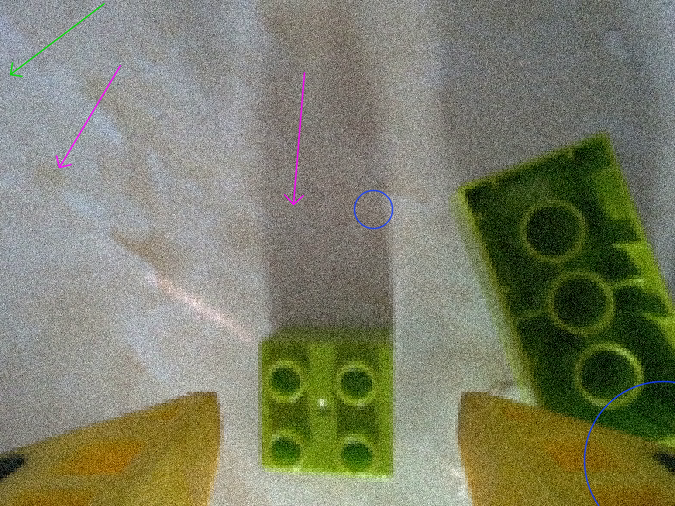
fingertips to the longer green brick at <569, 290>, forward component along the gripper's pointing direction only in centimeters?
1.0 cm
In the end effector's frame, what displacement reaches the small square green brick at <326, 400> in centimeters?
0.3 cm to the left, 0.3 cm up and 0.1 cm forward
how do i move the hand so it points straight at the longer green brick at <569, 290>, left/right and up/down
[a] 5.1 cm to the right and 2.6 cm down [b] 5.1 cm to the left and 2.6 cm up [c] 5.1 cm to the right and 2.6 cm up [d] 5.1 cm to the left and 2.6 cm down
c
